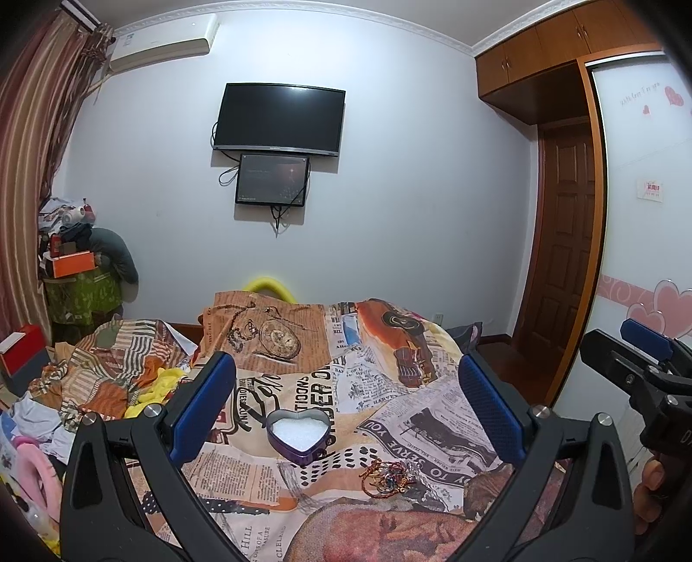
excess range of the wooden door at (562, 260) relative to the purple heart-shaped tin at (299, 435) (cm): 116
distance camera to the television at (279, 121) (cm): 128
the newspaper-print spread at (389, 402) observed depth (cm): 43
